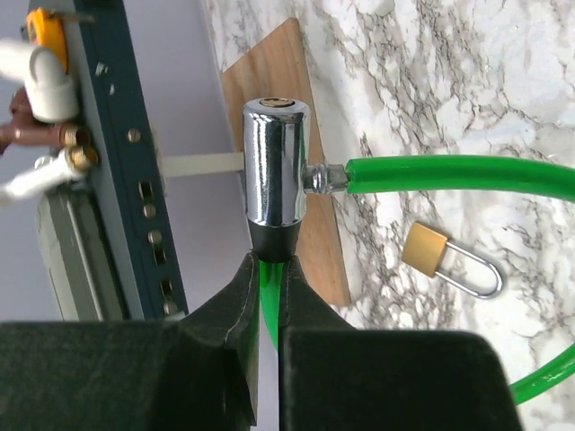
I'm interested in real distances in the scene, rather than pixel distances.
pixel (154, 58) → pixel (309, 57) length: 318 mm.
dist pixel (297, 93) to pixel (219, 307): 493 mm.
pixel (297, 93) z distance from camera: 532 mm.
